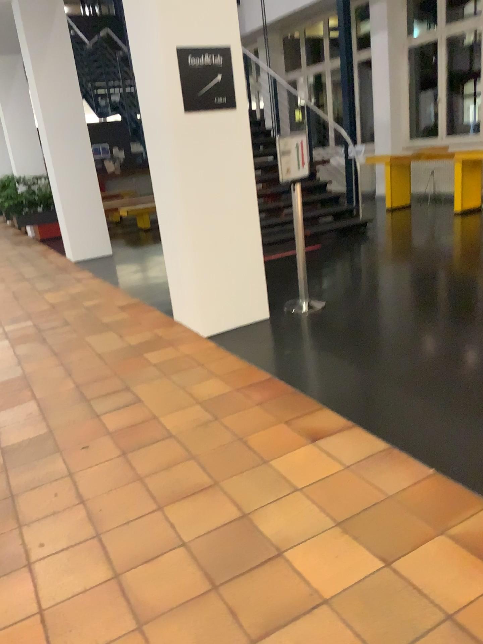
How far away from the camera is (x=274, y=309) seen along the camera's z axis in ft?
13.5

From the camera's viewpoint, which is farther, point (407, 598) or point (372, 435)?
point (372, 435)

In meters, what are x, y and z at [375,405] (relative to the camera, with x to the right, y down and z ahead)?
(0.69, 0.46, 2.73)

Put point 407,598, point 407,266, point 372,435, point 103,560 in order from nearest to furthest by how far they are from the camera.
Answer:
point 407,598, point 103,560, point 372,435, point 407,266

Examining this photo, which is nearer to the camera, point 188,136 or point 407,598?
point 407,598

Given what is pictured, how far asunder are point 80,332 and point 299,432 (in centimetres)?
247

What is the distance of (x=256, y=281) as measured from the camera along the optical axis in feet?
13.6

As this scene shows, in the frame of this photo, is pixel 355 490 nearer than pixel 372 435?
Yes

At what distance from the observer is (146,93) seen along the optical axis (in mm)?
3682

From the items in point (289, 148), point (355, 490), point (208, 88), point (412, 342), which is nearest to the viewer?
point (355, 490)

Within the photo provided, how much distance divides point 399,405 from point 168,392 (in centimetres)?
131

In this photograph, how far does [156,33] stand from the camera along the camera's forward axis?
347cm

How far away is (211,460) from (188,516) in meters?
0.38

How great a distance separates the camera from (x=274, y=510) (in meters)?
2.04

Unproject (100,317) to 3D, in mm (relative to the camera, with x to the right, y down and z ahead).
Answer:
(-1234, 18, 4699)

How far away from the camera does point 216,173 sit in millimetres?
3779

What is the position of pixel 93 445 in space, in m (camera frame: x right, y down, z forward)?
(-0.74, 0.65, 2.66)

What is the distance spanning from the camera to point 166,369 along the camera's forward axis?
11.3 feet

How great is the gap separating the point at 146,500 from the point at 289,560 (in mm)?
682

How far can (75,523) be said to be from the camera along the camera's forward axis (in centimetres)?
211

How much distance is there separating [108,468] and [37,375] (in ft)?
4.72

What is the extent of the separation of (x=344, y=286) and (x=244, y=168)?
126 centimetres

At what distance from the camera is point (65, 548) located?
6.44 ft
